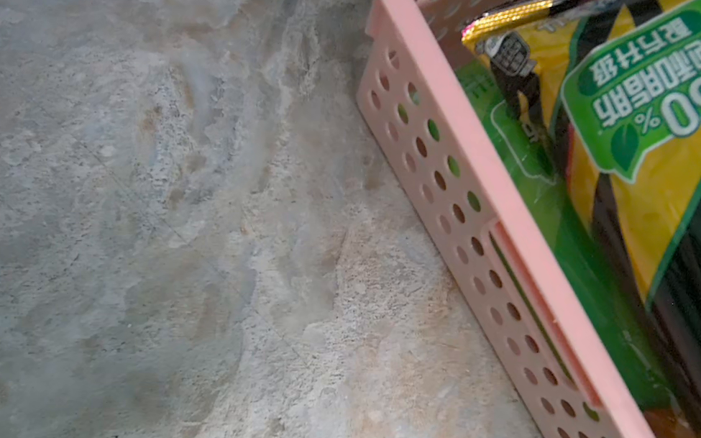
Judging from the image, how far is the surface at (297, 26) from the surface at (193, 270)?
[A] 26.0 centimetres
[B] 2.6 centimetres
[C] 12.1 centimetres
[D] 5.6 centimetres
C
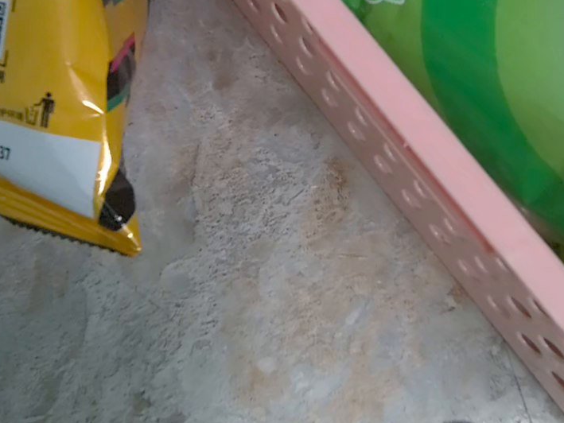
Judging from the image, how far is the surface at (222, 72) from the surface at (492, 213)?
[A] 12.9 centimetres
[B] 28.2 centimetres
A
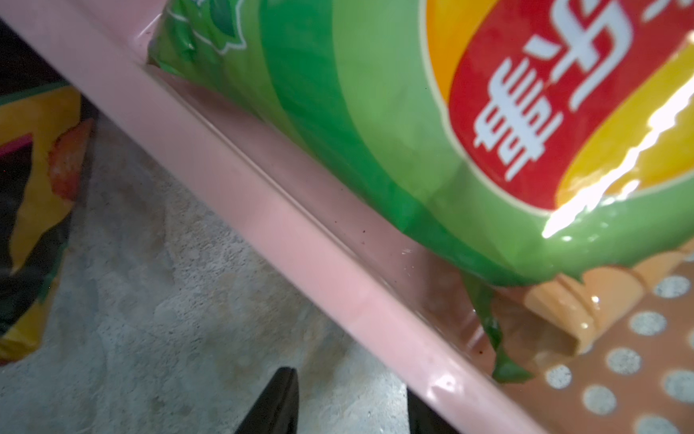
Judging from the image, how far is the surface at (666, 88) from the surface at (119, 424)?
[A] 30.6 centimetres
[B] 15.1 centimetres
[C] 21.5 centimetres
C
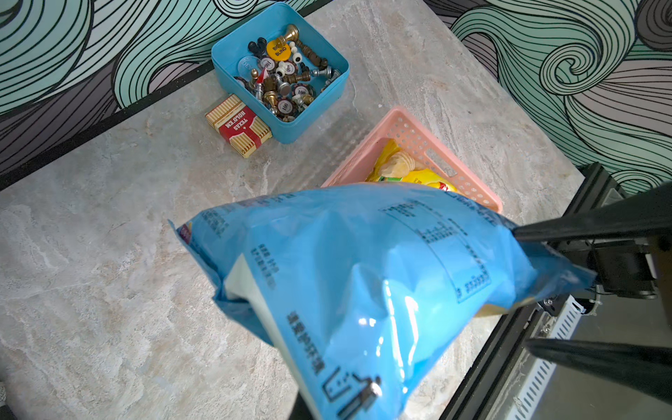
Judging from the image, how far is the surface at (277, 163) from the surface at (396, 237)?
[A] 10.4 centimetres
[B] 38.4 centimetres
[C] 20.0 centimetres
B
